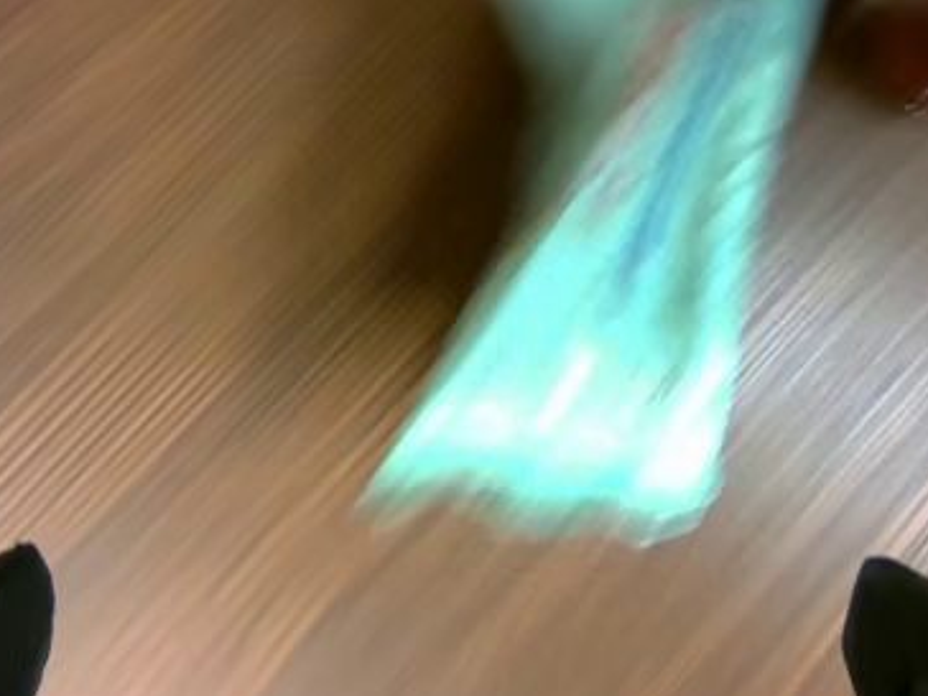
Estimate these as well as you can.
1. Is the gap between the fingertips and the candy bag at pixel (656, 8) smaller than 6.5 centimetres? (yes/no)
no
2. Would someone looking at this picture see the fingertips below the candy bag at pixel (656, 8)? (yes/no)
yes
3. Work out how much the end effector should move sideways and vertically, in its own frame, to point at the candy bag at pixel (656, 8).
3.8 centimetres right / 5.5 centimetres up
